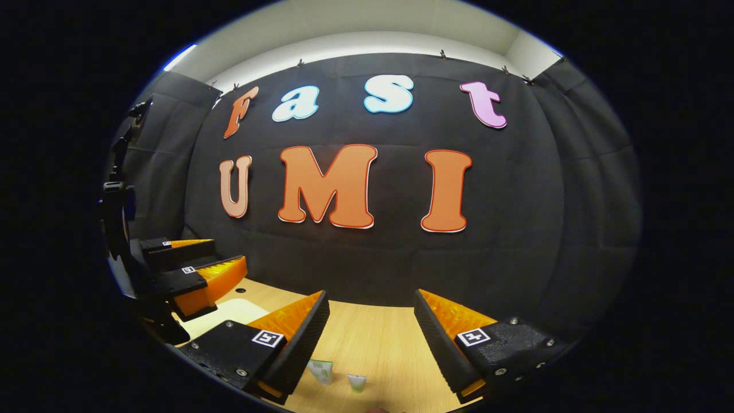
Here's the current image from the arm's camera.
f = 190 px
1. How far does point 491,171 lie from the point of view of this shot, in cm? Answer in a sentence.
Looking through the camera, point 491,171 is about 49.1cm away.
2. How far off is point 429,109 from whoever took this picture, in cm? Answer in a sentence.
From the lens, point 429,109 is about 50.0cm away.
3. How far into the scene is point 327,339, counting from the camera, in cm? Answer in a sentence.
Point 327,339 appears at a camera distance of 40.9cm.
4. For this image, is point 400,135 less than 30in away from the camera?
Yes
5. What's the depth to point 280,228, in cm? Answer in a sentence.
Point 280,228 is at a depth of 62.2cm.
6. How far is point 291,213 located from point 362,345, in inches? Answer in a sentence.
The straight-line distance between point 291,213 and point 362,345 is 21.1in.
